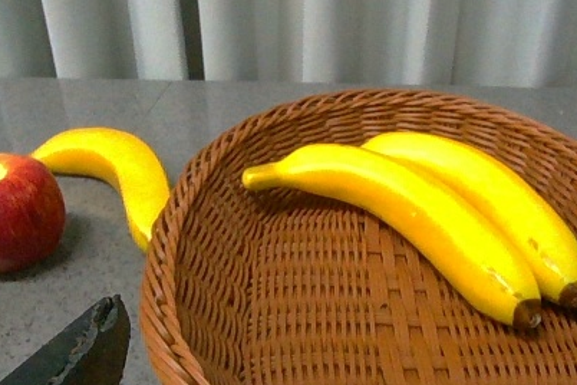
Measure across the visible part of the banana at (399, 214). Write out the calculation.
True span ~ 16.9 cm
Edge pixels: (287, 155), (538, 287)
Span in pixels = sqrt((538 - 287)**2 + (287 - 155)**2) = 284 px
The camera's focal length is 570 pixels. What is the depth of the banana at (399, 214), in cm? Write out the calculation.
Distance = focal length * true span / span in pixels = 570 * 16.9 / 284 = 33.9 cm
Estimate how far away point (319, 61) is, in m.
0.646
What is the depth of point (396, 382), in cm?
26.9
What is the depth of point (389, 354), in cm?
28.4
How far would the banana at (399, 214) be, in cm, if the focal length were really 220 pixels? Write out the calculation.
Distance = focal length * true span / span in pixels = 220 * 16.9 / 284 = 13.1 cm
